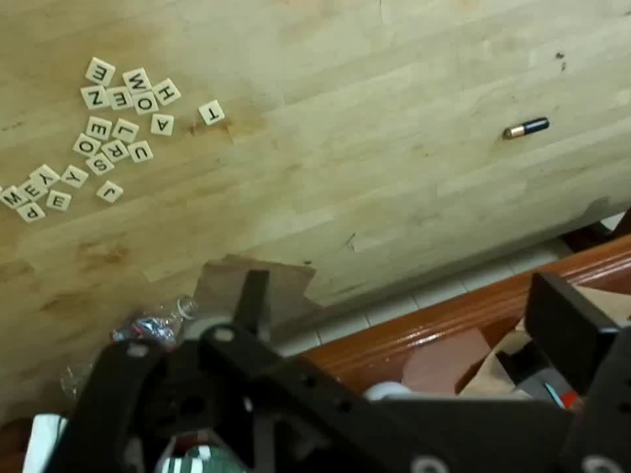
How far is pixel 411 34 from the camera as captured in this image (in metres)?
0.453

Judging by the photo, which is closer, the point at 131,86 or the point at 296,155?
the point at 131,86

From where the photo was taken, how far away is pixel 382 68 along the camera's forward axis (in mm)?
468

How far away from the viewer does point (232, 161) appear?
19.30 inches

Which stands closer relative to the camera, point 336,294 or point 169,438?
point 169,438

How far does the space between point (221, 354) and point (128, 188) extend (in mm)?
411

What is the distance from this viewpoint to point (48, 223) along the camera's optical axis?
18.76 inches

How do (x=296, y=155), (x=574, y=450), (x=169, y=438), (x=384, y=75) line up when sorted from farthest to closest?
(x=296, y=155), (x=384, y=75), (x=169, y=438), (x=574, y=450)

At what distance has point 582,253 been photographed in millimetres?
570

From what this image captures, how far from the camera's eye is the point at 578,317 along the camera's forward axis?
5.17 inches

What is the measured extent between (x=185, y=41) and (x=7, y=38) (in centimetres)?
13.2

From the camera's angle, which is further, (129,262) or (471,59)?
(129,262)

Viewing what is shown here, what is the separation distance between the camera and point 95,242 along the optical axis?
0.508m

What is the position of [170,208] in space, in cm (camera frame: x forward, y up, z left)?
(50.7, 3.0, 15.3)

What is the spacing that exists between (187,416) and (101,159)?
0.389 metres

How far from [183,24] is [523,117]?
38.6cm

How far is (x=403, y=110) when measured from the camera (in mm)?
507

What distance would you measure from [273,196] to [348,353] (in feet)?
0.634

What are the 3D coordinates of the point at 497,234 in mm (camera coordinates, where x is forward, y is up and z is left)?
(692, 2, -259)

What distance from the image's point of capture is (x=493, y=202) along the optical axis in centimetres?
64.4

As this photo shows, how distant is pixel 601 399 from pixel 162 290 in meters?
0.548

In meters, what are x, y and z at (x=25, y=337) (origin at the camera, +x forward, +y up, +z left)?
(0.569, -0.121, 0.346)

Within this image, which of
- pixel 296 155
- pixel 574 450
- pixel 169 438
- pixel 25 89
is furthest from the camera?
pixel 296 155
